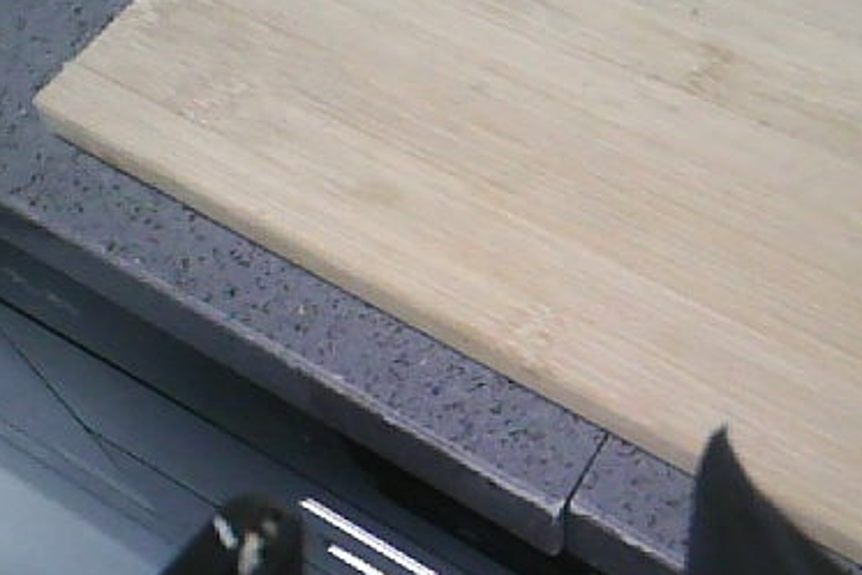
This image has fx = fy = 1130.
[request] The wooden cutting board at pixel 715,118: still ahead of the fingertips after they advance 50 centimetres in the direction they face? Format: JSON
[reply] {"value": false}
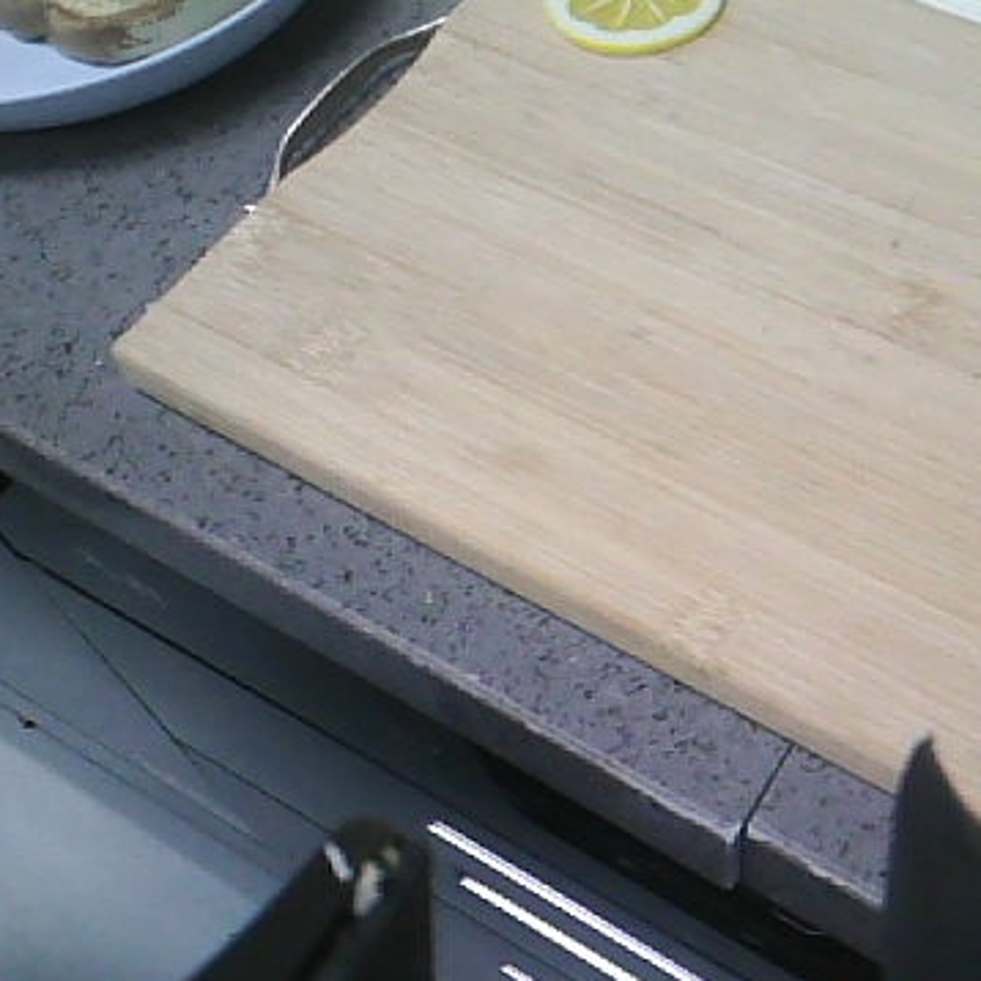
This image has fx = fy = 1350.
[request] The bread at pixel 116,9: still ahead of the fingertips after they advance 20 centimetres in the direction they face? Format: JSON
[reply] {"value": true}
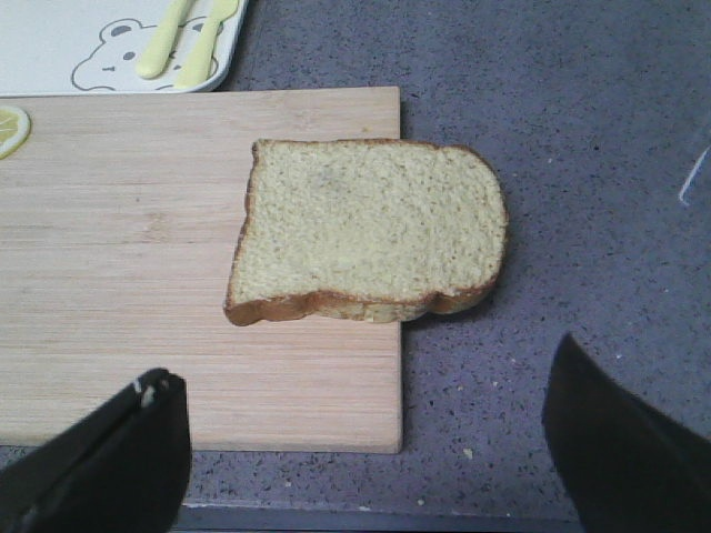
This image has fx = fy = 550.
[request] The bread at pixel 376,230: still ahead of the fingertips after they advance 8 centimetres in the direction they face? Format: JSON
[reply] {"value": true}
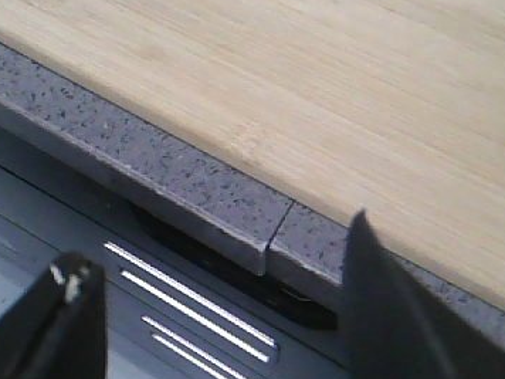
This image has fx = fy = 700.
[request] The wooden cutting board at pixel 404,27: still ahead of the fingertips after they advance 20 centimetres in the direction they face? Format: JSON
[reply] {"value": true}
